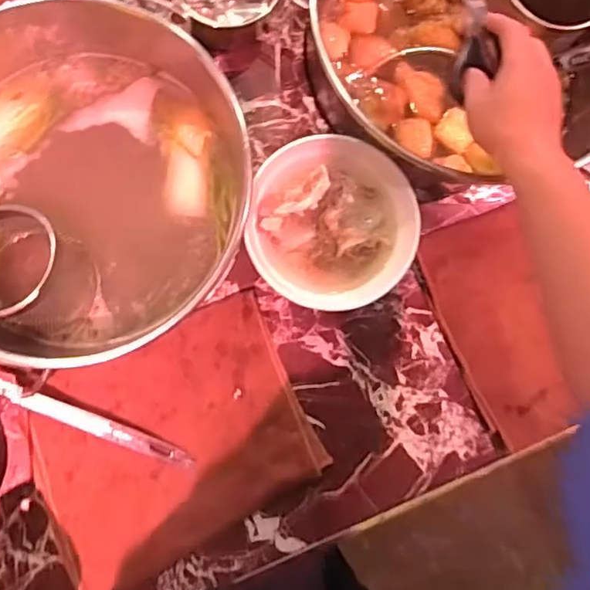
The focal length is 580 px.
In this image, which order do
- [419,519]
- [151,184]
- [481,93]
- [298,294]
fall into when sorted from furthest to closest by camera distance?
[419,519] > [151,184] > [298,294] > [481,93]

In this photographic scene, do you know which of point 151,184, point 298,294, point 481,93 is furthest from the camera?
point 151,184

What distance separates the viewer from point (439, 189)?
66.2cm

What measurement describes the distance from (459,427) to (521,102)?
0.348 meters

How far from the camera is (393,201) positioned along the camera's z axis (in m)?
0.610

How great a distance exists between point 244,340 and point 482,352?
25.8cm

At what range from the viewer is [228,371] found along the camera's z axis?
2.059 feet

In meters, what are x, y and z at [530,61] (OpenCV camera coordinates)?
(0.200, -0.204, 0.498)

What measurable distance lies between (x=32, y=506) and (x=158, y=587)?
0.152m

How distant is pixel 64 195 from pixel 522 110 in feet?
1.541

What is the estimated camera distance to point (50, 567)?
0.602 m

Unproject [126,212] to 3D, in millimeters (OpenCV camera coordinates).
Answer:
(-195, -97, 633)

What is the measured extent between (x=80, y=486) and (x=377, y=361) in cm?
33.4

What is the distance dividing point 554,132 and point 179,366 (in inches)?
16.33

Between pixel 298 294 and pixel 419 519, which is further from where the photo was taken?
pixel 419 519

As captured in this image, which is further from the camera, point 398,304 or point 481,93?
point 398,304

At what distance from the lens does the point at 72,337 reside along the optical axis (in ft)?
2.047

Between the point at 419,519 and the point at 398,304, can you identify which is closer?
the point at 398,304

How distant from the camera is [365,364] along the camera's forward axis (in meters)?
0.651

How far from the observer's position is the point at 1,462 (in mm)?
598

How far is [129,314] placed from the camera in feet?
2.061

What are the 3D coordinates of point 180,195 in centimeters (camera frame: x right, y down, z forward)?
(-13.4, -11.7, 64.2)

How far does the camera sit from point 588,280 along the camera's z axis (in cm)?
46.7
